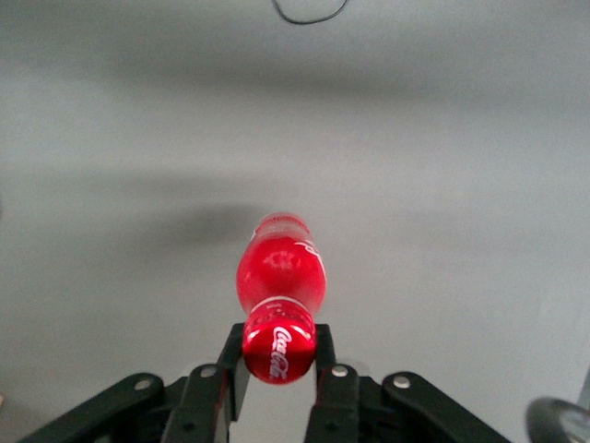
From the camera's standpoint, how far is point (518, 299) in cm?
57.3

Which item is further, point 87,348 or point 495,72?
point 87,348

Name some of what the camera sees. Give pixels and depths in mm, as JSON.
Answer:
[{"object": "red cap", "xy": [279, 340], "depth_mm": 124}]

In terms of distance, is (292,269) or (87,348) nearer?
(292,269)

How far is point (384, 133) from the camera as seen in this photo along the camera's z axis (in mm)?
476

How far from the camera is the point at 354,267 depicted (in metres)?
0.529

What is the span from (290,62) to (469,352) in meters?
0.536

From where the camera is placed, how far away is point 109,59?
0.423 m

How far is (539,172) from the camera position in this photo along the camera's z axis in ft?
1.680

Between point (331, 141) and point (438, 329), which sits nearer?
point (331, 141)

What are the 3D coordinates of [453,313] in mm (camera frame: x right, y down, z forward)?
(248, 147, 569)

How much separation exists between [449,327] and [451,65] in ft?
1.300

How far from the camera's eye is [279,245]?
0.588 feet

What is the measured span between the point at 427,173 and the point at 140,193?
393mm

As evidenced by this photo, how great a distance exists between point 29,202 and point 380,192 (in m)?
0.471

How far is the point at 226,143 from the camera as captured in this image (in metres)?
0.463

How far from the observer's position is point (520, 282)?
1.849ft

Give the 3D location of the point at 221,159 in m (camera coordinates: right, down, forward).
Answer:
(-0.102, -0.083, 0.468)
